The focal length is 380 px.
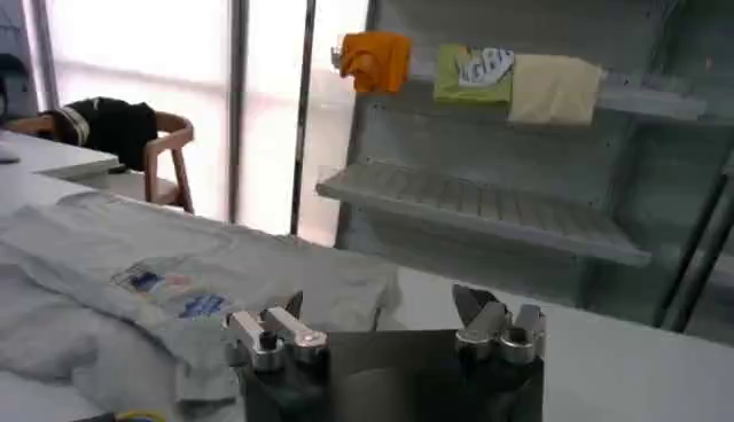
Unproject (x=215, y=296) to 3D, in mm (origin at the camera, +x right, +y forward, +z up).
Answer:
(-175, 424, -87)

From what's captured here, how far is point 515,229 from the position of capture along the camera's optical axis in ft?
3.256

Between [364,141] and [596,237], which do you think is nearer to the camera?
[596,237]

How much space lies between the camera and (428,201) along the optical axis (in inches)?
43.02

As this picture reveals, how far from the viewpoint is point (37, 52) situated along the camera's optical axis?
2069 millimetres

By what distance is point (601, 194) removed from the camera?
1.273 m

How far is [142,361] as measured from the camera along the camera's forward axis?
1.053 feet

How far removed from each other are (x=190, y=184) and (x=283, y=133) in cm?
66.2

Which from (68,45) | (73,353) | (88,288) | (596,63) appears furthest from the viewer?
(68,45)

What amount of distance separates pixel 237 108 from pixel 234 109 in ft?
0.058

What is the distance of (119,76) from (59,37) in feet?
1.376

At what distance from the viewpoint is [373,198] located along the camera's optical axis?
1.075 meters

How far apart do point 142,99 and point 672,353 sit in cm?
234.3

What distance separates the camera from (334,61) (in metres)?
1.034

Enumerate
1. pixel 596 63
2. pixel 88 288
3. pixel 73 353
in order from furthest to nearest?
pixel 596 63 → pixel 88 288 → pixel 73 353

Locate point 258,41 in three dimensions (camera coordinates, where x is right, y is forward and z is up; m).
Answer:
(-0.509, 1.706, 0.796)

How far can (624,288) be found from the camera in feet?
3.695

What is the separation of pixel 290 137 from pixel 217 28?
0.611m

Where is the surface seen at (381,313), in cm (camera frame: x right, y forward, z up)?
(1.1, 44.1, -11.0)

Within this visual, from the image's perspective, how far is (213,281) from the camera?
452 millimetres

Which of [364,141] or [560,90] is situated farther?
[364,141]

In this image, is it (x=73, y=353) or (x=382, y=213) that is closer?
(x=73, y=353)

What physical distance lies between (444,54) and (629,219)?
2.449 ft
